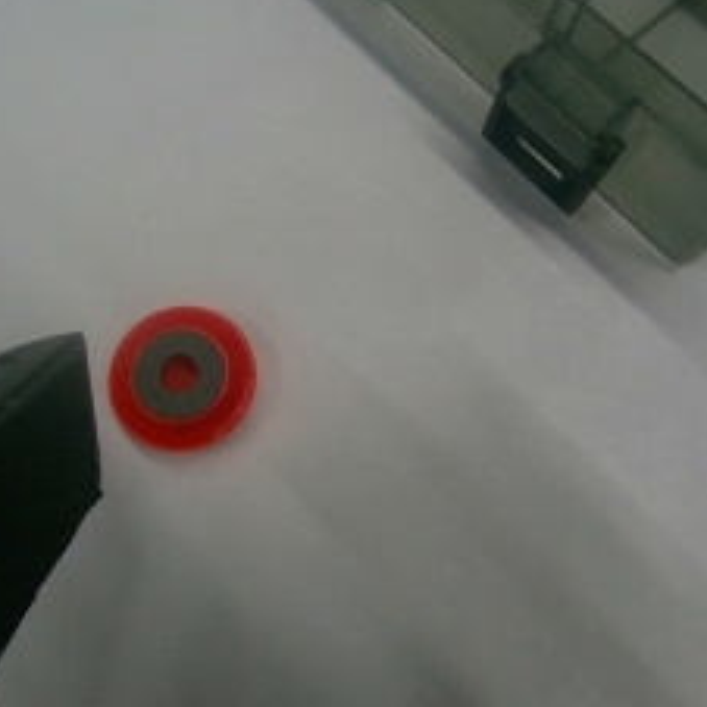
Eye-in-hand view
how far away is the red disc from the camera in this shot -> about 5 inches
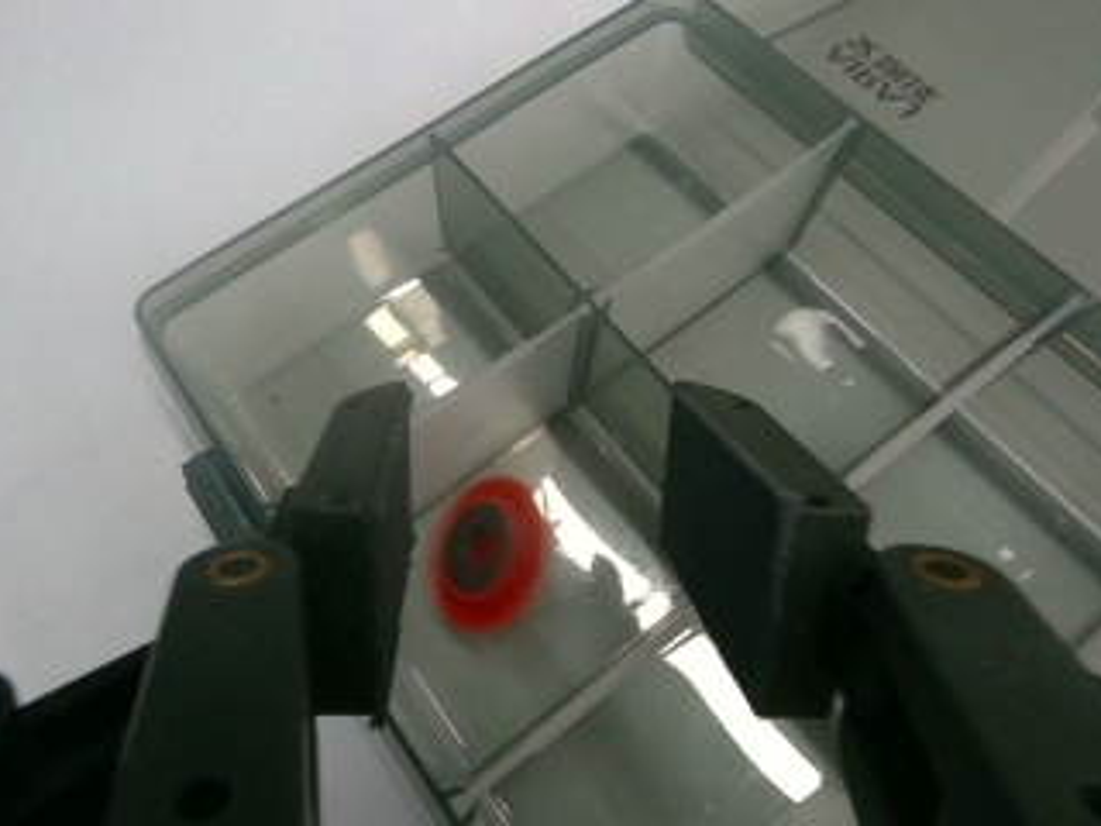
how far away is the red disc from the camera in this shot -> about 6 inches
